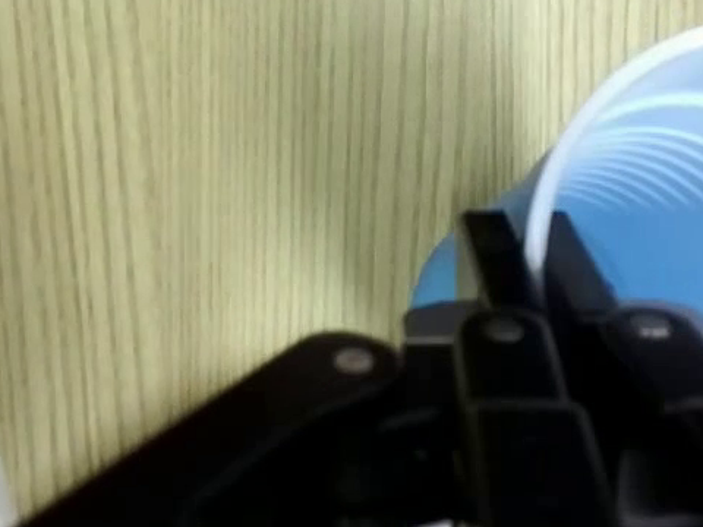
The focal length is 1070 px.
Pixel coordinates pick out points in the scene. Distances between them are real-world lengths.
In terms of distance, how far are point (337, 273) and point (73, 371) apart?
0.249ft

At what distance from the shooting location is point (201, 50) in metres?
0.27

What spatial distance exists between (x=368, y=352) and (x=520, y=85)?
0.600ft

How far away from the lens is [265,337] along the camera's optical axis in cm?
29.8

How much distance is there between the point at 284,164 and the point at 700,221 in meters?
0.11

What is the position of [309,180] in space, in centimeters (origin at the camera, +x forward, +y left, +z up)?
(28.8, 1.1, 2.3)

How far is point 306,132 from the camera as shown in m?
0.28

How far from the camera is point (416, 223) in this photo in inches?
11.68

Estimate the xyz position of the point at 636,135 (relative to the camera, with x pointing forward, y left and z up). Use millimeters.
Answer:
(214, -56, 26)

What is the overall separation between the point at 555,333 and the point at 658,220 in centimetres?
10.4

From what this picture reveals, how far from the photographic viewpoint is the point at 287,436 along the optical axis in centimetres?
10.9

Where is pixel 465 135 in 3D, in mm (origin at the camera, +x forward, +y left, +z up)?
(292, -31, 35)

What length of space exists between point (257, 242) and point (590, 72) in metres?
0.10

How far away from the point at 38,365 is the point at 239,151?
0.258 feet

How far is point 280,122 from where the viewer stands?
0.28 meters

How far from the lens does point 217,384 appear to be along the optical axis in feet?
0.98

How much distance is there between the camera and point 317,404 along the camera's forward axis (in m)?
0.11

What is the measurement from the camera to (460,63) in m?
0.29
